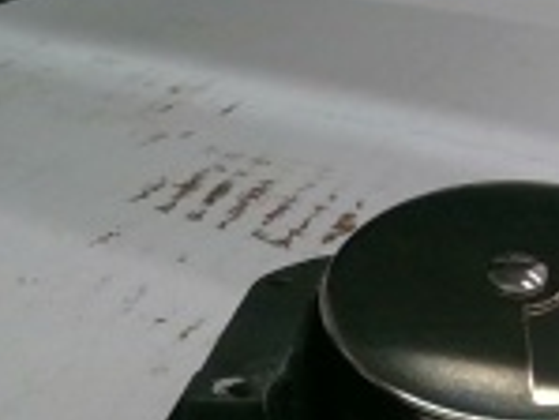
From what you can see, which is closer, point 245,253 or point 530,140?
point 245,253

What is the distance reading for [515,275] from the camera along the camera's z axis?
6.8cm

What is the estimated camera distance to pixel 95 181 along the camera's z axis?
27.7cm

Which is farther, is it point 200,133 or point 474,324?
point 200,133

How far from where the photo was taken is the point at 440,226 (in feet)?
0.25

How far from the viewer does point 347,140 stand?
0.928 feet

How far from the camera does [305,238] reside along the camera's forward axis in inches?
9.20

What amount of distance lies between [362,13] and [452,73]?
0.08m

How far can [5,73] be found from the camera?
0.37 metres

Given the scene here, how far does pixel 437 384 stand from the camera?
0.06m

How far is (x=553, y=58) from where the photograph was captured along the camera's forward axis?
325mm

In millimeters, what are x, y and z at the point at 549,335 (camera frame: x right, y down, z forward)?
(22, 10, 62)

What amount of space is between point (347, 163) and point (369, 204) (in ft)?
0.09

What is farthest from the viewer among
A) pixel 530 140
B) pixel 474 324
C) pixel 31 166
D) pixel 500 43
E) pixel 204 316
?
pixel 500 43

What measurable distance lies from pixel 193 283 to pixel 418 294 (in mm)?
158

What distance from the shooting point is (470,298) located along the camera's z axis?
0.07 m

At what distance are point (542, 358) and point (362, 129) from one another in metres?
0.23

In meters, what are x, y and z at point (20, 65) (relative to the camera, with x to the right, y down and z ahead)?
(-0.106, -0.060, 0.374)

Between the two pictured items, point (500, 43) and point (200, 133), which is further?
point (500, 43)

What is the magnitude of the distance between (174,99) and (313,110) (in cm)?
5.6

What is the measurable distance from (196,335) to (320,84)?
0.490ft

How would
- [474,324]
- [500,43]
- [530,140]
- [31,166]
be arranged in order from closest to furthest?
[474,324]
[530,140]
[31,166]
[500,43]

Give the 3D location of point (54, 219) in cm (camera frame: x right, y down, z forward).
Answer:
(-6.5, 0.3, 26.0)
